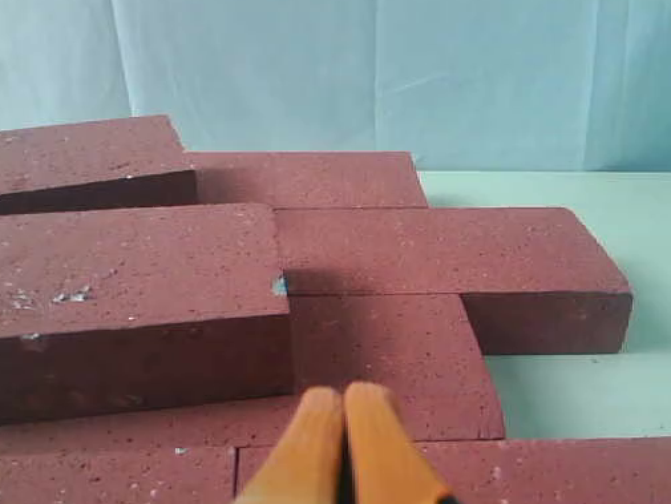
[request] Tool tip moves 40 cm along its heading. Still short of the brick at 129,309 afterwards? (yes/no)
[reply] no
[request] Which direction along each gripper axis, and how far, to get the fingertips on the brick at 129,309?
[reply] left: 9.8 cm, down: 5.3 cm and forward: 17.2 cm
